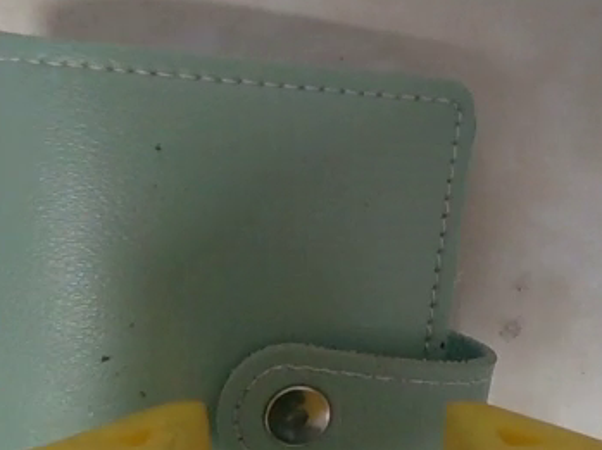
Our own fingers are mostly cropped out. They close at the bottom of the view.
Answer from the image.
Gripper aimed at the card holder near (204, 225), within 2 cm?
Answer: No
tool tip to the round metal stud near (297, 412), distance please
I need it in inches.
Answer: 0.3
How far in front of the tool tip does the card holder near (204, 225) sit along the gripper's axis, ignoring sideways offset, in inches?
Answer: 0.6
